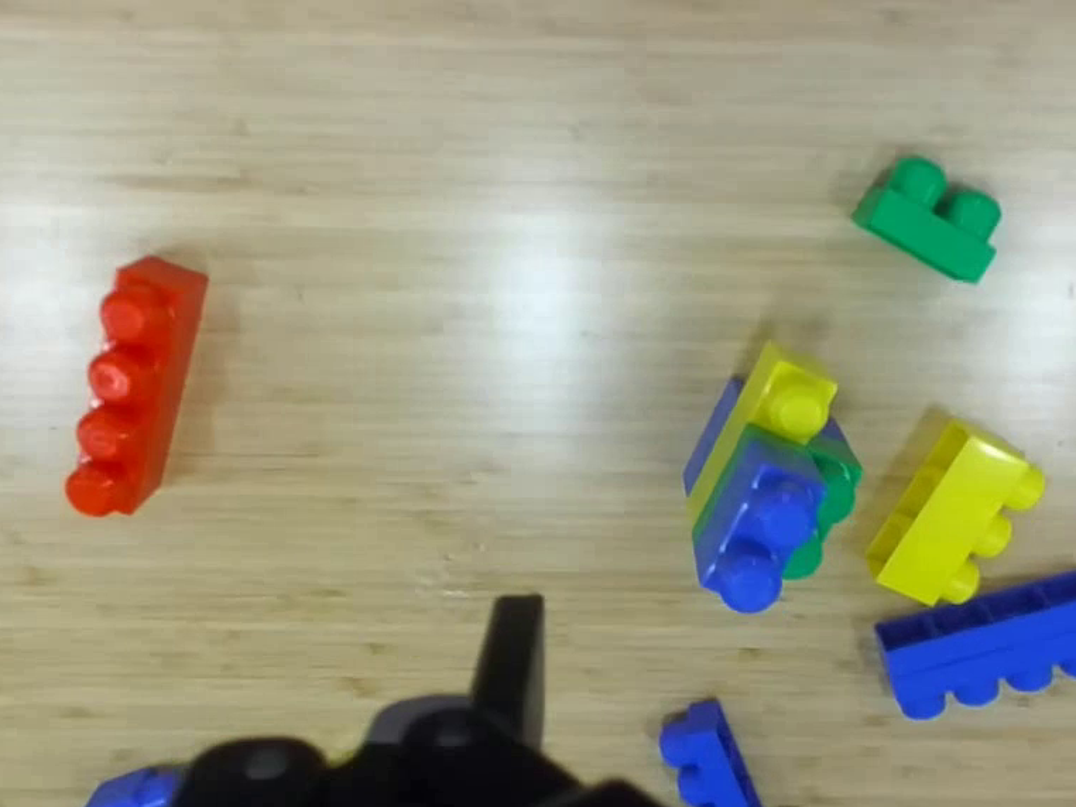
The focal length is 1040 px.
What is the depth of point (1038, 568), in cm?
60.1
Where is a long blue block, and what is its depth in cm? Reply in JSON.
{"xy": [989, 640], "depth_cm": 57.8}
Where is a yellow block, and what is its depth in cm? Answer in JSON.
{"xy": [976, 478], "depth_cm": 54.0}
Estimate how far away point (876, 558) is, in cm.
57.9
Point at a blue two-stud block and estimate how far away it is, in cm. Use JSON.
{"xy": [129, 803], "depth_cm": 62.7}
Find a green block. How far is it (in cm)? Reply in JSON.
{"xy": [932, 228], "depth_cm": 48.5}
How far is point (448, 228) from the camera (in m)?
0.515
